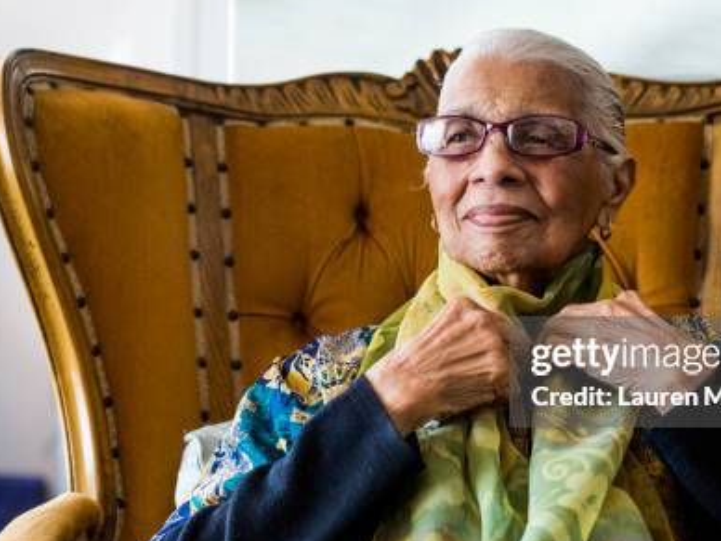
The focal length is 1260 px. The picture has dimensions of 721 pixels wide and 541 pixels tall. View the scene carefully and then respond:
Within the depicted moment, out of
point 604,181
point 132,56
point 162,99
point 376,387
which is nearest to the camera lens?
point 376,387

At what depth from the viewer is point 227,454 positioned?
1.25 m

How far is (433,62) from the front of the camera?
1697 mm

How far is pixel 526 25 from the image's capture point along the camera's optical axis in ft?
6.22

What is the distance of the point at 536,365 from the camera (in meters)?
1.21

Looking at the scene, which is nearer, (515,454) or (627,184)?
(515,454)

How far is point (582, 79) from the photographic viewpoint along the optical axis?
4.32ft

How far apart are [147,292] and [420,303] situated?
377 mm

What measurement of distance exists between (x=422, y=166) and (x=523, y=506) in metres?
0.61

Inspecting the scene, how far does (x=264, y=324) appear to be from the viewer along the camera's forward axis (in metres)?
1.59

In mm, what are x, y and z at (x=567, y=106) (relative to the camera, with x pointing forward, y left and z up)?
(1305, -216, 171)

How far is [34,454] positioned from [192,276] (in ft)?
9.04

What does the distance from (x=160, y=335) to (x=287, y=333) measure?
0.17 meters

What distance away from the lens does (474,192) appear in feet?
4.23

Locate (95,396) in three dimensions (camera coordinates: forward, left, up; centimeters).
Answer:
(144, 30, -14)

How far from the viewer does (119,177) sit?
1518mm

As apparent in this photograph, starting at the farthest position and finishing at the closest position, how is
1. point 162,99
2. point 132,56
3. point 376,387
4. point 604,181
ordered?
point 132,56, point 162,99, point 604,181, point 376,387

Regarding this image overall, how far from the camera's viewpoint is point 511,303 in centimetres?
125

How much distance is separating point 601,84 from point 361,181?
1.30 feet

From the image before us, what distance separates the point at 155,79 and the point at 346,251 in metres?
0.33

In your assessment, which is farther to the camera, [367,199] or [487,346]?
[367,199]

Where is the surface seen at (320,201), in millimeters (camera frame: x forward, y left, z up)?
(1598, 50, 87)

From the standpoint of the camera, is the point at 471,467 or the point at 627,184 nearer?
the point at 471,467
